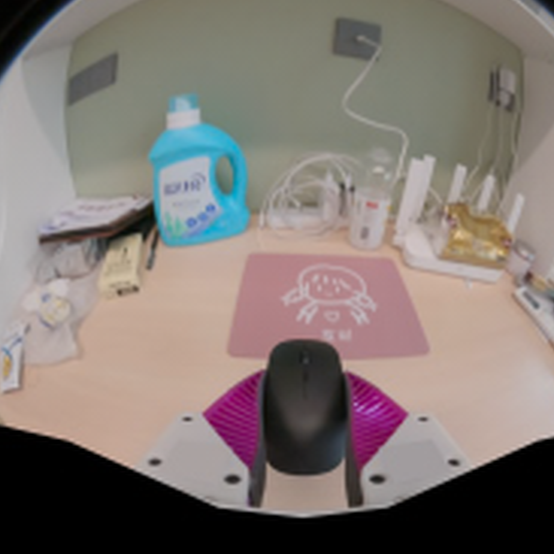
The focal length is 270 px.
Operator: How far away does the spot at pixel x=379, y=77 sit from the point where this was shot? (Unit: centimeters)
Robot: 37.3 centimeters
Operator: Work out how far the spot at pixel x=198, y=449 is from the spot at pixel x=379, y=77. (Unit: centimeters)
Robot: 58.2 centimeters
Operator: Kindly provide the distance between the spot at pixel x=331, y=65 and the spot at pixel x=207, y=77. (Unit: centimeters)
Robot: 24.0 centimeters
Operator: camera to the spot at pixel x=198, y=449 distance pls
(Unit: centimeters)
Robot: 7.7 centimeters
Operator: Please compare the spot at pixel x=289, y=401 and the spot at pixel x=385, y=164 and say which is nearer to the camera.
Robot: The spot at pixel x=289, y=401
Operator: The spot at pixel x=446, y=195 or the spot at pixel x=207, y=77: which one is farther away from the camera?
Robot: The spot at pixel x=446, y=195
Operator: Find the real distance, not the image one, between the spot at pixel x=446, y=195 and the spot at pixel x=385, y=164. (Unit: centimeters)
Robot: 26.4 centimeters
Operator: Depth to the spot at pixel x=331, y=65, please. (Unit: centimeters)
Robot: 37.1 centimeters
